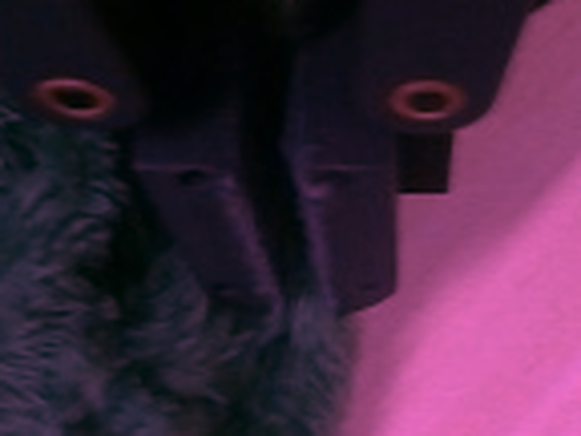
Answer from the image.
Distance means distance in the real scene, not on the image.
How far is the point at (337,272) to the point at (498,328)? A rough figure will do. 3 centimetres
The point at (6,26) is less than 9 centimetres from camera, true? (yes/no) yes
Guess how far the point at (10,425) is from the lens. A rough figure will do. 9 centimetres
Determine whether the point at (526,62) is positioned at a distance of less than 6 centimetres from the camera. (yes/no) no
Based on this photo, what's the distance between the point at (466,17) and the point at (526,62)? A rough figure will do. 5 centimetres
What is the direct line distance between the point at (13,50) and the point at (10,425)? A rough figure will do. 4 centimetres
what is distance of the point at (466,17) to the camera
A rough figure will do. 6 centimetres
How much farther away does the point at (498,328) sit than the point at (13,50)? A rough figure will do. 5 centimetres
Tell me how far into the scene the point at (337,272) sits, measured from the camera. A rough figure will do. 9 centimetres
